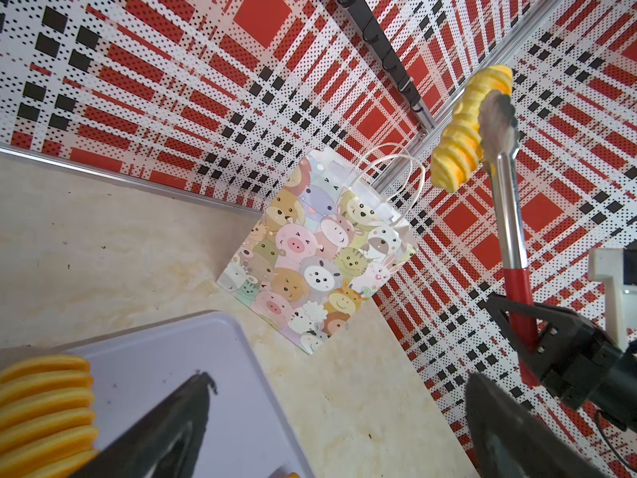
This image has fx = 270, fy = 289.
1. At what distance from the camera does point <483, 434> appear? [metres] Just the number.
0.080
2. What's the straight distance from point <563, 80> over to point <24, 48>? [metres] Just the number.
1.029
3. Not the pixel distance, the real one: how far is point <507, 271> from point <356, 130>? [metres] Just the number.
0.526
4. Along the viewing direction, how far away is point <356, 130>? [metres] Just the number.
0.702
